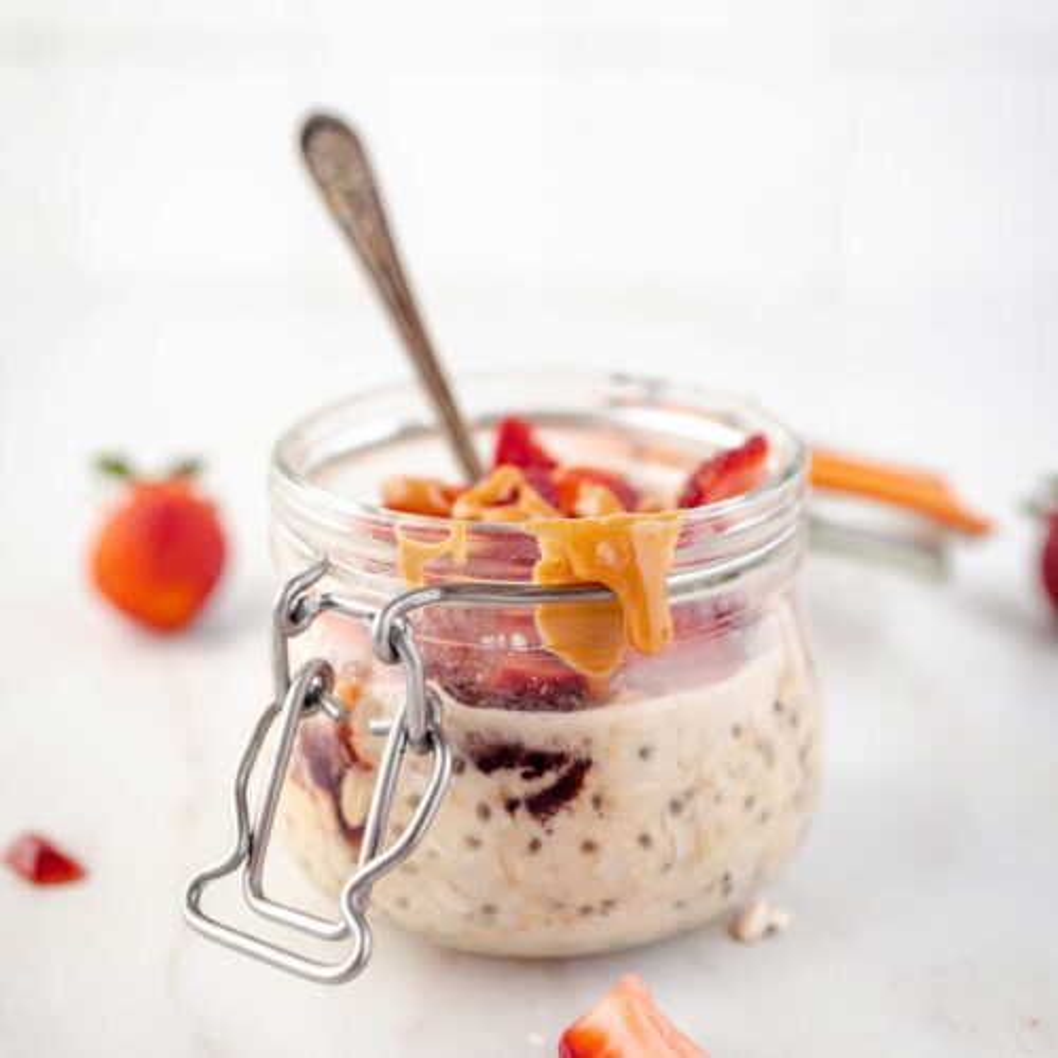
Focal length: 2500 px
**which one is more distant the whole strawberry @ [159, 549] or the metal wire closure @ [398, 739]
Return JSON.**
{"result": "whole strawberry"}

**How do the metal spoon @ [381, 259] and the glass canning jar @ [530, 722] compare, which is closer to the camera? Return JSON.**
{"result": "glass canning jar"}

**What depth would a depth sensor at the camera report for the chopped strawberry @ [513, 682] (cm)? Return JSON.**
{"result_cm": 42.2}

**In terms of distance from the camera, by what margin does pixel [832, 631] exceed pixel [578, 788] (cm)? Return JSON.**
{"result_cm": 17.4}

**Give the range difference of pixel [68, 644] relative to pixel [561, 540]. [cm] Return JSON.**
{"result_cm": 17.9}

